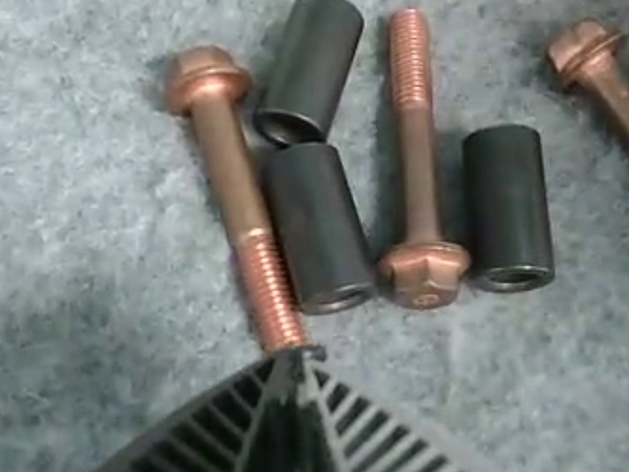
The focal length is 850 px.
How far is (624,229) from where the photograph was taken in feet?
0.63

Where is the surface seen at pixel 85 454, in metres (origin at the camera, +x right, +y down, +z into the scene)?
(-0.046, 0.044, 0.176)

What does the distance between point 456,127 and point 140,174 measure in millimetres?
75

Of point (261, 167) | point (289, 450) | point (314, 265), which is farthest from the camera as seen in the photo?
point (261, 167)

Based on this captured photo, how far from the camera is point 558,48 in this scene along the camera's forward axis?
7.76 inches

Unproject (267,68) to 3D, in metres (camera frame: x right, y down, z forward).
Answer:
(-0.011, -0.041, 0.208)

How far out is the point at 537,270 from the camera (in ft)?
0.58

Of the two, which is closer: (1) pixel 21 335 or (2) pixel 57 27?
(1) pixel 21 335

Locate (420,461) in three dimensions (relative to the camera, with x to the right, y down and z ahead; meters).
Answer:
(0.013, 0.027, 0.100)

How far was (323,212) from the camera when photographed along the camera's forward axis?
0.18m

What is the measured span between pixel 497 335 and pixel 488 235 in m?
0.02

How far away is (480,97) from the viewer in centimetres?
20.5

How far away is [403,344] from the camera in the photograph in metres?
0.18

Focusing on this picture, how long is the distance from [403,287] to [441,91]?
5.6cm

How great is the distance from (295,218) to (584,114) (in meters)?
0.08

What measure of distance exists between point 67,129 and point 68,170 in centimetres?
1.1

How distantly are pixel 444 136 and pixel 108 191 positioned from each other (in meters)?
0.08

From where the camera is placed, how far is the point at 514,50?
0.21m

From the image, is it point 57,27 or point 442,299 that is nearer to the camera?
point 442,299

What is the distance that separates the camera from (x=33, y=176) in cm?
19.8

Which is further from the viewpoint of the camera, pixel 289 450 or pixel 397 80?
pixel 397 80

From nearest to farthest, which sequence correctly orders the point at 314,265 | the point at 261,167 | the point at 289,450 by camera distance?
the point at 289,450
the point at 314,265
the point at 261,167

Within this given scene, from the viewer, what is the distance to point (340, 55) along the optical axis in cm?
19.5
